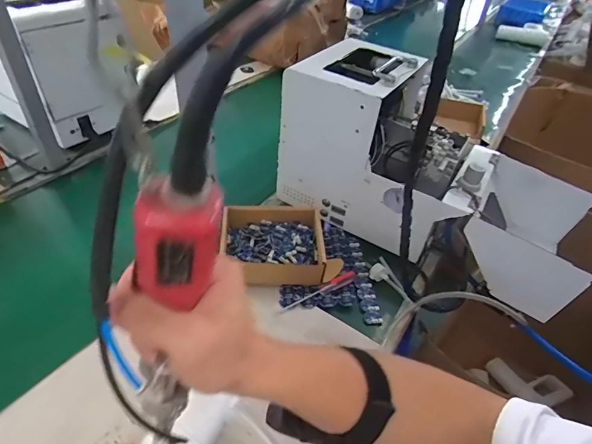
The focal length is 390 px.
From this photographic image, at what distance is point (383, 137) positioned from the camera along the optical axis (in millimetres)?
643

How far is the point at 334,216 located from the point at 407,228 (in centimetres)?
26.1

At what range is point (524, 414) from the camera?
1.006ft

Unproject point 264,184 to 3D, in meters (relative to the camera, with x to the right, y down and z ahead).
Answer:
(-0.092, -0.112, 1.143)

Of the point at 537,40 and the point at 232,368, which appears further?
the point at 537,40

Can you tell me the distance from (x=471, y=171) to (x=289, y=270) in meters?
0.313

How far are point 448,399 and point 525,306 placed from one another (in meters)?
0.349

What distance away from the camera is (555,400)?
121.9 centimetres

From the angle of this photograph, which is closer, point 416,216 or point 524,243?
point 524,243

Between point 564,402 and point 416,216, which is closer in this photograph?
point 416,216

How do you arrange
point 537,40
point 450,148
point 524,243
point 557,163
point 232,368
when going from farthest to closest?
point 537,40
point 557,163
point 450,148
point 524,243
point 232,368

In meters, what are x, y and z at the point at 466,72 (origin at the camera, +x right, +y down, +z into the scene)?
(0.625, -0.546, 1.409)

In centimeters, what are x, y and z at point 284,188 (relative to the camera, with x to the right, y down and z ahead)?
(-2.2, -6.3, 73.1)

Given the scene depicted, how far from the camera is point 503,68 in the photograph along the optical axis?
173.7 centimetres

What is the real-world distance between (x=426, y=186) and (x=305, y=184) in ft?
0.690

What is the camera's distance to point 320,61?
23.55 inches

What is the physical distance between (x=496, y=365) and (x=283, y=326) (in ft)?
3.460

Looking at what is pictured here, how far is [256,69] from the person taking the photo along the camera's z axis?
1.230 m

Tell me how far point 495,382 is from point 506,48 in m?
1.487

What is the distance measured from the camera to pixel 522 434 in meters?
0.291

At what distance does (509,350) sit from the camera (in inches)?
48.78

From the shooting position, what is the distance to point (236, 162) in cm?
113.3

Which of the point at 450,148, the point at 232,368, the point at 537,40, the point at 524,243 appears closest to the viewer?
the point at 232,368
